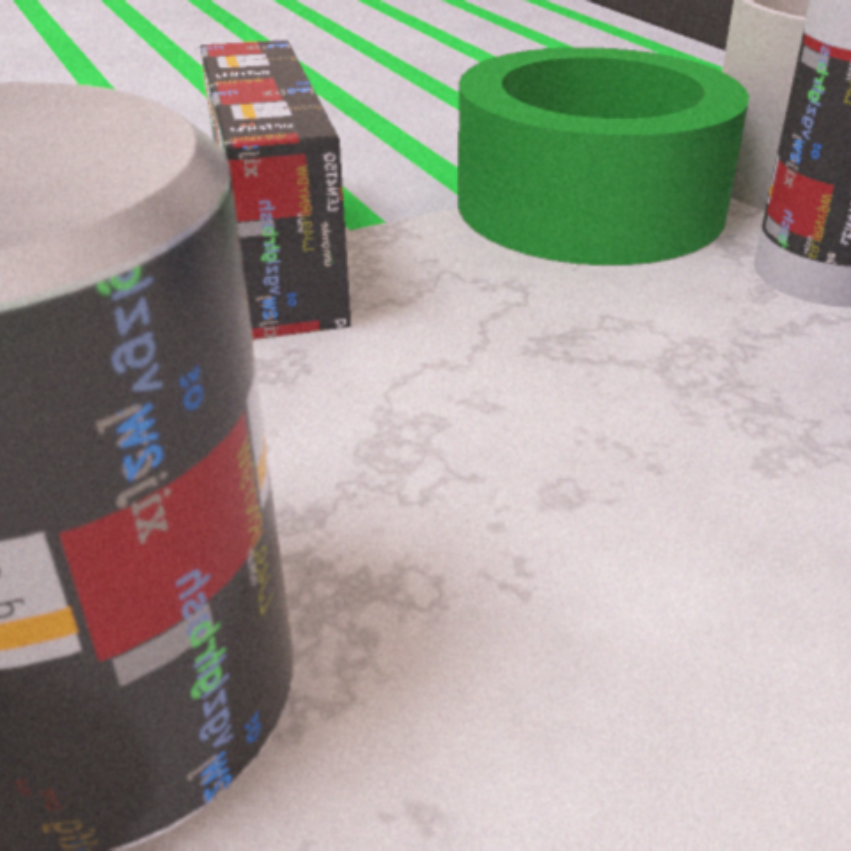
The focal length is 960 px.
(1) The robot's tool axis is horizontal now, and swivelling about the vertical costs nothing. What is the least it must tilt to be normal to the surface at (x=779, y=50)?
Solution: ~0 degrees
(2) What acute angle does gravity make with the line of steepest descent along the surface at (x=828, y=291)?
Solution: ~0 degrees
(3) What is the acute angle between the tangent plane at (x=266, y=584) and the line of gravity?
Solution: ~0 degrees
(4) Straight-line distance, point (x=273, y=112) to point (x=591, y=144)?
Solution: ~10.5 cm
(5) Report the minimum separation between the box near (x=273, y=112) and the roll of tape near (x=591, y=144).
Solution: ~5.8 cm
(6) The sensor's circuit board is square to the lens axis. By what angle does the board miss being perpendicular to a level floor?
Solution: ~36 degrees
